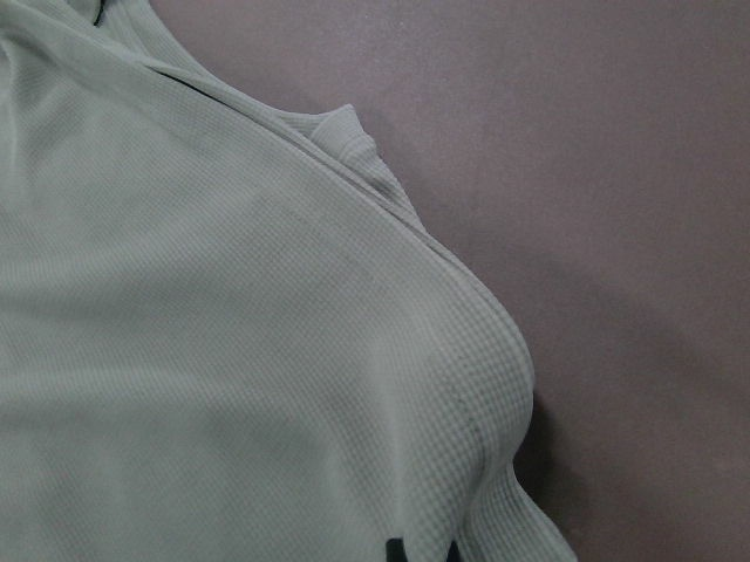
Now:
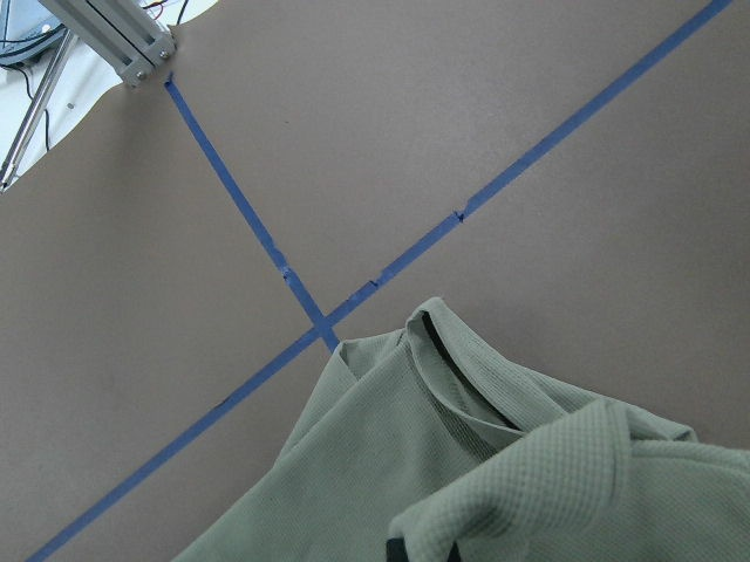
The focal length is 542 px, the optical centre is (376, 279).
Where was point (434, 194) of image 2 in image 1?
out of view
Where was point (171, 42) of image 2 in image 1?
out of view
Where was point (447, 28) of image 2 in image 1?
out of view
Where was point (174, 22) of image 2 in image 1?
out of view
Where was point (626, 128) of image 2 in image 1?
out of view
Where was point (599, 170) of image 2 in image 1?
out of view
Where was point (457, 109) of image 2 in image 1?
out of view
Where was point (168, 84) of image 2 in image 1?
out of view
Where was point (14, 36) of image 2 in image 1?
out of view
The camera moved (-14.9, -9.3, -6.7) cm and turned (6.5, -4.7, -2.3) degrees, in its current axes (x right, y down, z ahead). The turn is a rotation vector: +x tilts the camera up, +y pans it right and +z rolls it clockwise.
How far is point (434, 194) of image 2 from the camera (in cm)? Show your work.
Same point in image 1: out of view, so can't triangulate
Depth ≈ 39.7 cm
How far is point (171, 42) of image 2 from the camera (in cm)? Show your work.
Same point in image 1: out of view, so can't triangulate
Depth ≈ 56.8 cm
